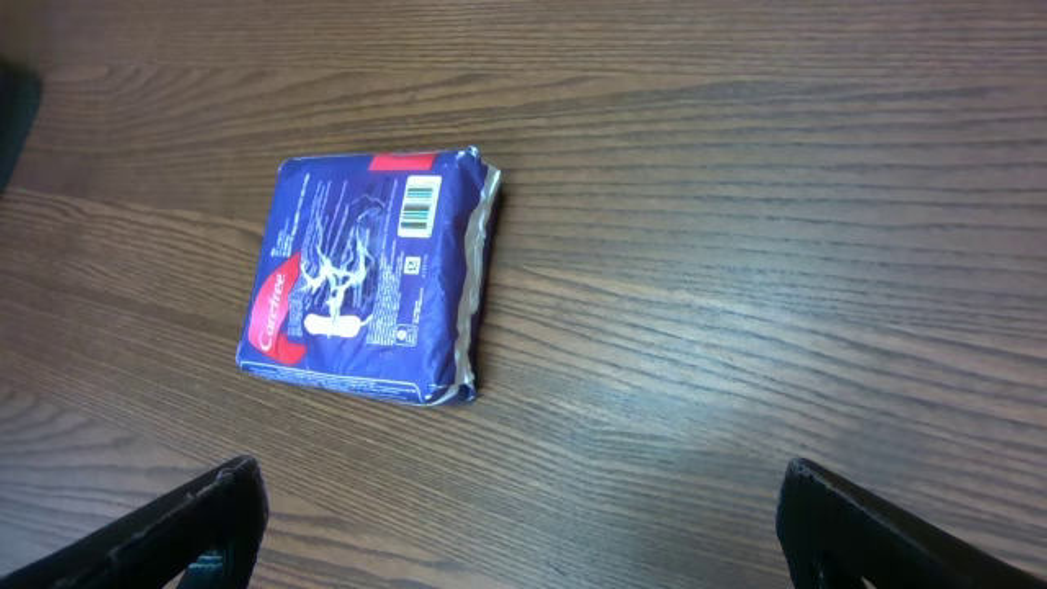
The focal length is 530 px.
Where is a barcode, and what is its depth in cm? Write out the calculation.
Position in the image: (422, 185)
Edge pixels: (413, 235), (425, 176)
Size in pixels = √((425 − 413)² + (235 − 176)²) = 60 px
Actual size ≈ 3.1 cm
Distance = focal length × actual size ÷ size in pixels = 530 × 3.1 ÷ 60 = 27.4 cm
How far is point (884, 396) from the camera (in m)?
0.235
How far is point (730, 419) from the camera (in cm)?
25.3
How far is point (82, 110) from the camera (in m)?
0.470
